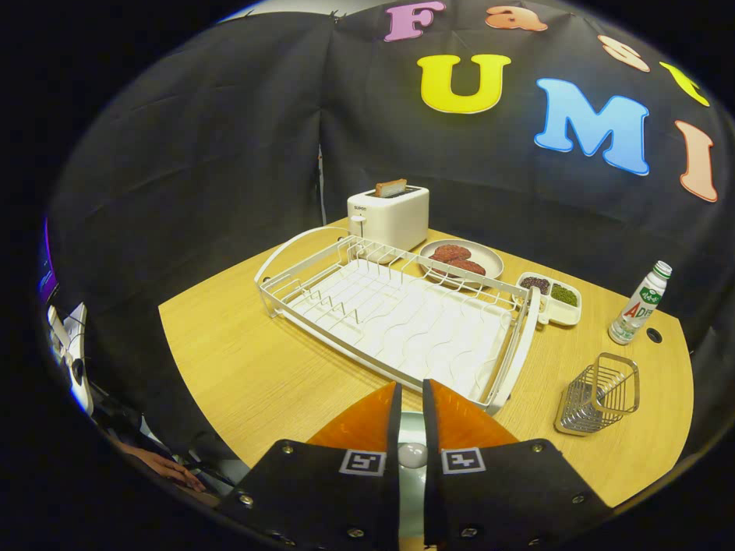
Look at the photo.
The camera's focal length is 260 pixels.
Of the wooden table near (237, 367) and the white toaster near (388, 215), the shallower in depth is the wooden table.
The z-distance from the camera to the spot at pixel (242, 203) is 84 centimetres.
In terms of distance to the camera, between the spot at pixel (382, 171) and the spot at pixel (570, 334) the larger belongs to the spot at pixel (382, 171).
The camera is separated from the spot at pixel (307, 188) by 106 centimetres.
The spot at pixel (568, 395) has a depth from the camera of 22 centimetres.
The spot at pixel (603, 323) is at a depth of 35 centimetres.
